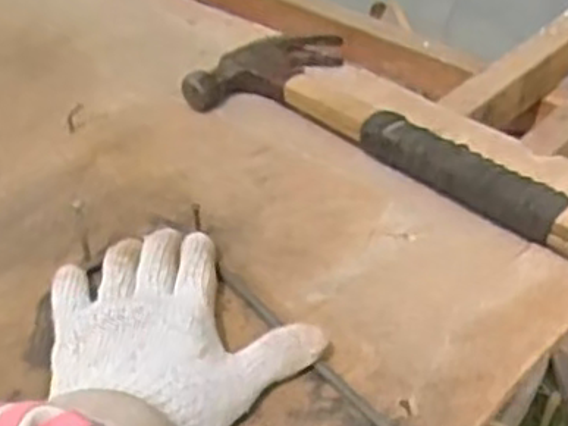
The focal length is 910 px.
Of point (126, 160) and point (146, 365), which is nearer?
point (146, 365)

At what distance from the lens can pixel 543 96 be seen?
39.24 inches

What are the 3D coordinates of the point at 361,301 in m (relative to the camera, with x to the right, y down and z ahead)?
(0.050, 0.057, 0.589)

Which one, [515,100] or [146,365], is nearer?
[146,365]

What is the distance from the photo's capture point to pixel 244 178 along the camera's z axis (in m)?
0.69

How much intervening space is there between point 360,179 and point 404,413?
8.27 inches

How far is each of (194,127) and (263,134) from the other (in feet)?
0.18

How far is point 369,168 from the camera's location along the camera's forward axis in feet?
2.25

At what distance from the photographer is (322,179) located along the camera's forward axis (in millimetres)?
684

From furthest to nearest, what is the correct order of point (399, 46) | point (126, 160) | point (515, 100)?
point (399, 46) > point (515, 100) > point (126, 160)

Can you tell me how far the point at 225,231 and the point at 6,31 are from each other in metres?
0.35

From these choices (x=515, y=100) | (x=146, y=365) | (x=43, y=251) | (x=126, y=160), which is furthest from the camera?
(x=515, y=100)

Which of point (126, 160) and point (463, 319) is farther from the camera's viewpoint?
point (126, 160)

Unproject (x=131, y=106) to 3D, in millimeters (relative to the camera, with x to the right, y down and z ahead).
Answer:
(-122, -86, 765)

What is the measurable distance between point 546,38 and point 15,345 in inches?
26.37

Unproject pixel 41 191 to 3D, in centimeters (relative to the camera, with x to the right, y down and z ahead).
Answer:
(-17.2, -1.5, 68.2)

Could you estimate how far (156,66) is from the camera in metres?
0.81

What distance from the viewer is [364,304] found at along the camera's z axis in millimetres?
585

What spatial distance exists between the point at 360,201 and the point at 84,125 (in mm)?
233

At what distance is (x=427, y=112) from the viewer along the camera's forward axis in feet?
2.43

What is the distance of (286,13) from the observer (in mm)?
1188

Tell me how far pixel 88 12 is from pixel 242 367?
0.49m

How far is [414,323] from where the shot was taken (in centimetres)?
57.2
